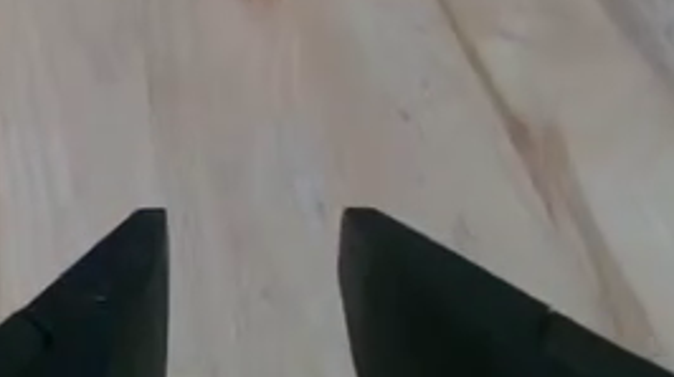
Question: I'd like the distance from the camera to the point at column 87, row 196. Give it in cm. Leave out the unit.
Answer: 21

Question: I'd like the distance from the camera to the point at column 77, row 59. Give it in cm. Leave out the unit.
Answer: 24

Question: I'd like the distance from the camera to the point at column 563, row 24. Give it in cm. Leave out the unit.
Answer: 26

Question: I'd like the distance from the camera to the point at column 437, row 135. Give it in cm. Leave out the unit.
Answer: 23

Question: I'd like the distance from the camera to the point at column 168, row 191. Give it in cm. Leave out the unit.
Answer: 22

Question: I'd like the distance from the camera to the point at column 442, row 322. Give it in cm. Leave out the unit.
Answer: 8

